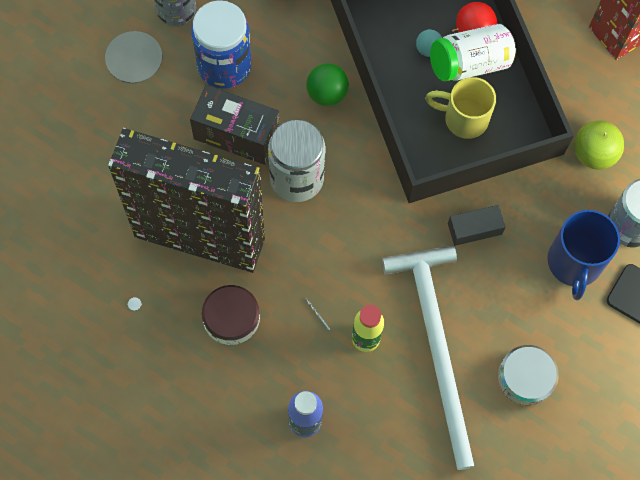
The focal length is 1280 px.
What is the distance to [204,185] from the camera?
1.68 m

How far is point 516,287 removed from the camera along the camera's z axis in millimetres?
1945

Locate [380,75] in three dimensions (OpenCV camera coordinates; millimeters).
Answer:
(97, -263, 2052)

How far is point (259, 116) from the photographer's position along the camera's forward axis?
6.380 ft

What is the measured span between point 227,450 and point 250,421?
0.05 m

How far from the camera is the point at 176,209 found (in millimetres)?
1769

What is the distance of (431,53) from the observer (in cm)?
196.7

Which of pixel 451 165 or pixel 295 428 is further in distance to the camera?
pixel 451 165

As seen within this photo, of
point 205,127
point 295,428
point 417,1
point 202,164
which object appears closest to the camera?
point 202,164

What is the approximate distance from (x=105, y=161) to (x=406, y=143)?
47.1 centimetres

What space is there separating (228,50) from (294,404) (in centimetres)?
54.6

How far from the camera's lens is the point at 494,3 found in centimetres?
209.8

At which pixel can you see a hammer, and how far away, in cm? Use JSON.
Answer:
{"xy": [437, 339], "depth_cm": 189.1}

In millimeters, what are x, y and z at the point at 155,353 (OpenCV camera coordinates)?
(-244, 168, 1903)

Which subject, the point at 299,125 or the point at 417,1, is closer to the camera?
the point at 299,125

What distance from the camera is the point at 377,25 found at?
2.08m

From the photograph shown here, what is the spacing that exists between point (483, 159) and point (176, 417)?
595 mm

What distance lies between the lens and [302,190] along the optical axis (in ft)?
6.34

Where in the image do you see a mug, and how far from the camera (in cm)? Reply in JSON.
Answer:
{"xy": [466, 106], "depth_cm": 203.3}
